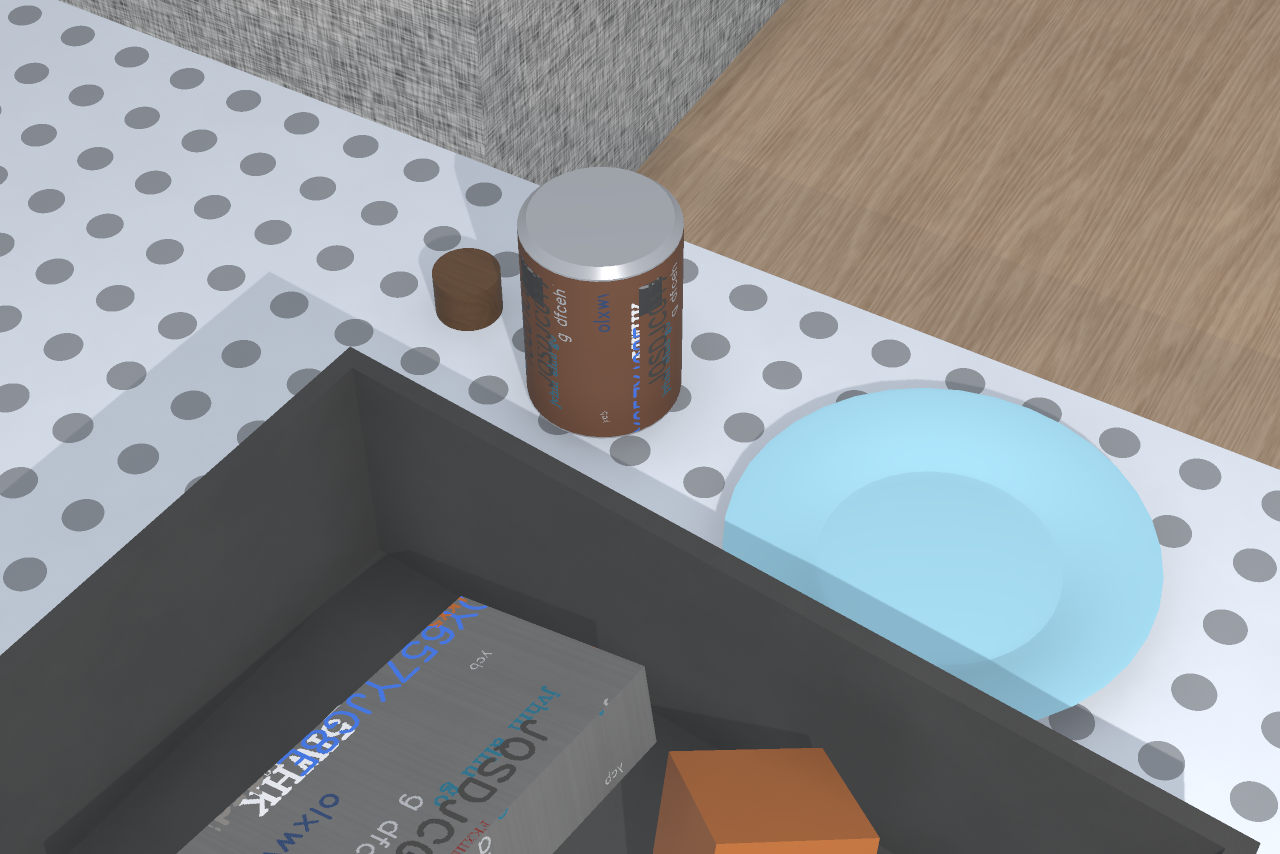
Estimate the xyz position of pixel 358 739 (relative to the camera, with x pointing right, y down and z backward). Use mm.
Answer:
(-100, 111, -740)

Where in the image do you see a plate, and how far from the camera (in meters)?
(959, 539), 0.928 meters

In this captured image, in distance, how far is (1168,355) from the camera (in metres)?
1.86

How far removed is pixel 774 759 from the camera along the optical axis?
76.4cm

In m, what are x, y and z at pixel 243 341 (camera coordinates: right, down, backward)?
(-0.195, -0.042, -1.019)

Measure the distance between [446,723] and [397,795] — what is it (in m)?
0.04

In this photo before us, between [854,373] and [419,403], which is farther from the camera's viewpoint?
[854,373]

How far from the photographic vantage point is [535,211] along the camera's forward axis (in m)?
0.92

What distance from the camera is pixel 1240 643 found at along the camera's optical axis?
89.4 cm

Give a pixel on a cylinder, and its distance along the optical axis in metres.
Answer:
(467, 289), 1.008 metres

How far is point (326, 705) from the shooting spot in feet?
2.85

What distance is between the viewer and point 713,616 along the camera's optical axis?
2.599 ft

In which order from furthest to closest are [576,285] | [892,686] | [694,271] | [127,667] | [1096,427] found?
[694,271], [1096,427], [576,285], [127,667], [892,686]

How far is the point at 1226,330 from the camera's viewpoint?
1.88 metres

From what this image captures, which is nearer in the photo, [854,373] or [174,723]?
[174,723]

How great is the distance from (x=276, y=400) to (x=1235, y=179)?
129.7 cm

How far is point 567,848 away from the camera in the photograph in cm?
82.4

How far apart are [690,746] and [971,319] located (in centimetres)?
109.9

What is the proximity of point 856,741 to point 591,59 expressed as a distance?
1153 millimetres
